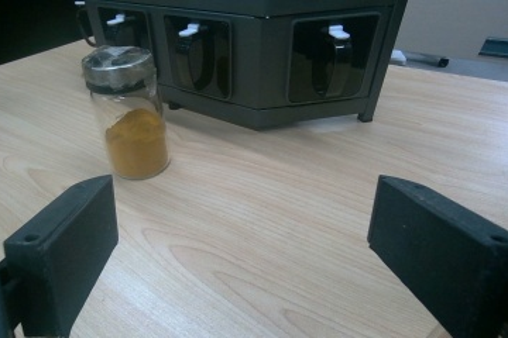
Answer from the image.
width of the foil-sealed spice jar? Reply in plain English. Measured across, the foil-sealed spice jar comes to 5.3cm.
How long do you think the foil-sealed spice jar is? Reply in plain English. The object referred to as the foil-sealed spice jar is roughly 11.7cm long.
